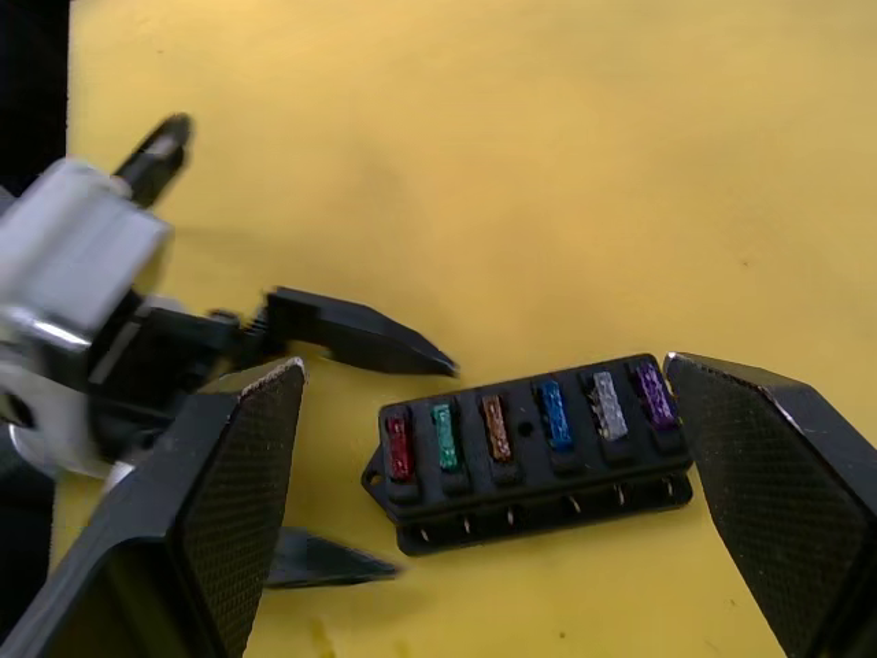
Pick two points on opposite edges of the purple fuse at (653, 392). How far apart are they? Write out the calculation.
True size ≈ 2.1 cm
Endpoints: (644, 364), (665, 427)
Size in the image = √((665 - 644)² + (427 - 364)²) = 66 px
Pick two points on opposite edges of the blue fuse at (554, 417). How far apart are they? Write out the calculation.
True size ≈ 2.2 cm
Endpoints: (546, 381), (563, 452)
Size in the image = √((563 - 546)² + (452 - 381)²) = 73 px
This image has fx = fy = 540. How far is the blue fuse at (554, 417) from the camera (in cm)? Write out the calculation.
Distance from the camera = focal length × true size / size in the image = 540 × 2.2 / 73 = 16.3 cm
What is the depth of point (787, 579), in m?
0.07
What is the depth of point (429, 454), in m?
0.17
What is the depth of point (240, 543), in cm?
7.2
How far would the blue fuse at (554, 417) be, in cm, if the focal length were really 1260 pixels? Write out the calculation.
Distance from the camera = focal length × true size / size in the image = 1260 × 2.2 / 73 = 38.0 cm
